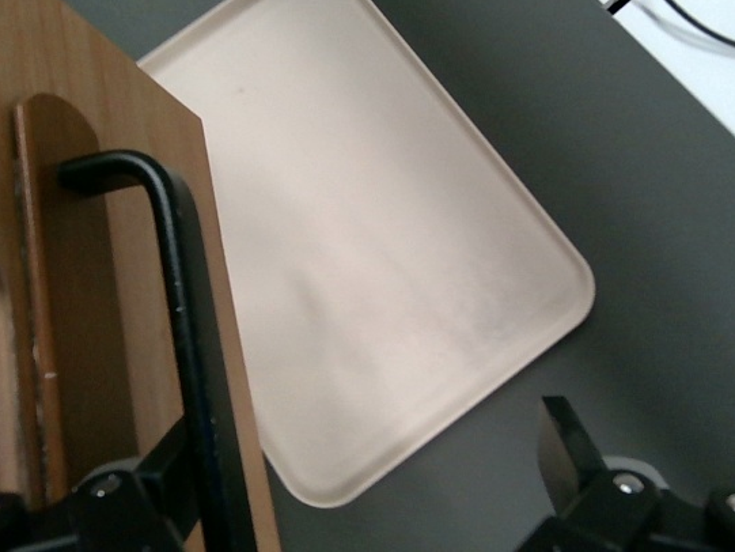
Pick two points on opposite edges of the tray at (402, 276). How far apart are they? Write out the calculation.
Actual size ≈ 38.5 cm
Edge pixels: (175, 37), (464, 411)
Apparent size = sqrt((464 - 175)^2 + (411 - 37)^2) = 473 px
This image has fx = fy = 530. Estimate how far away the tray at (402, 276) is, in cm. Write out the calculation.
Depth = focal length * actual size / apparent size = 530 * 38.5 / 473 = 43.1 cm
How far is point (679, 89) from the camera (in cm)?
41.2
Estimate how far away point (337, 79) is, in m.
0.43
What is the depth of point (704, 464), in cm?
36.5
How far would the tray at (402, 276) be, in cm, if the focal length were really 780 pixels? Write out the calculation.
Depth = focal length * actual size / apparent size = 780 * 38.5 / 473 = 63.5 cm
